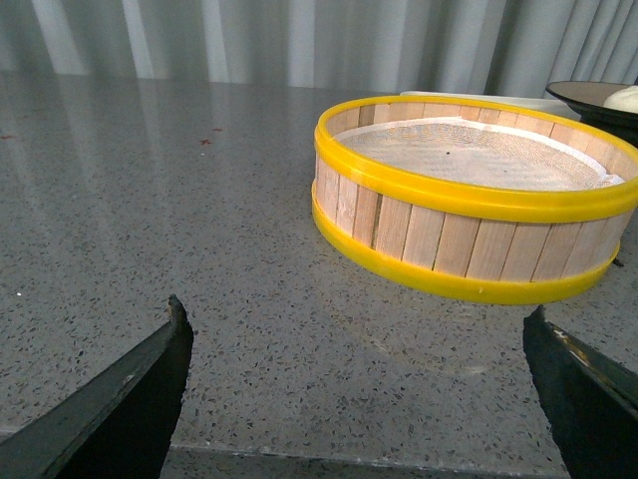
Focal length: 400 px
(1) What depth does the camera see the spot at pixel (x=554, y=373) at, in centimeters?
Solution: Somewhere near 8.7 cm.
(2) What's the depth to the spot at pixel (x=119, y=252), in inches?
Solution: It's 9.8 in away.
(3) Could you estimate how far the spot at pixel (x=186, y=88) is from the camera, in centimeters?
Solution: Roughly 68.2 cm from the viewpoint.
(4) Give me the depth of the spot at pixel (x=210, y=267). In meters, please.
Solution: 0.240 m or so.
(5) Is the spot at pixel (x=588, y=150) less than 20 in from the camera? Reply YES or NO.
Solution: YES.
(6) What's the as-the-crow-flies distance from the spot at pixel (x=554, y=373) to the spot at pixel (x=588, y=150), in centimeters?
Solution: About 28.7 cm, straight-line.
